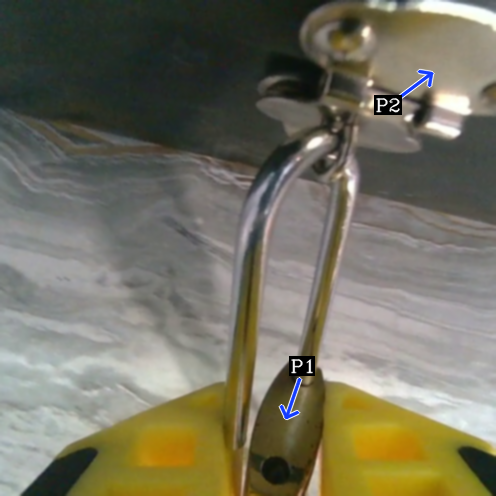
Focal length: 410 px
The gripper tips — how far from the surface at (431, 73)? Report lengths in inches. Looks like 3.0 inches.
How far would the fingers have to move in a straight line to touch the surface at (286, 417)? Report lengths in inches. Estimated at 0.8 inches.
